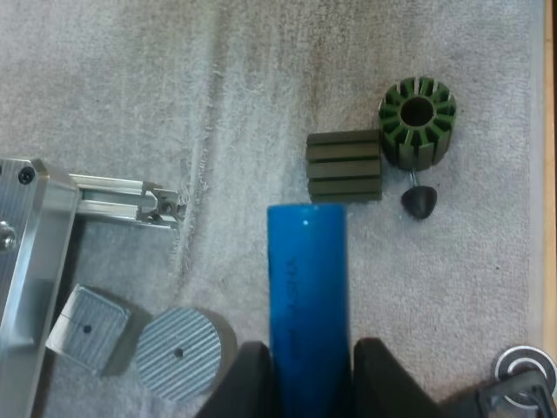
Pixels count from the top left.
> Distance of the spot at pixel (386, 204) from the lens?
The spot at pixel (386, 204) sits about 312 mm away.
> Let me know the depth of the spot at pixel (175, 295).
326 mm.
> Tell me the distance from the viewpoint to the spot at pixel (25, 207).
I'd estimate 293 mm.
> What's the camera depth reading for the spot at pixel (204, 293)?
About 322 mm.
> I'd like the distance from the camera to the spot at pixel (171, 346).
Estimated at 290 mm.
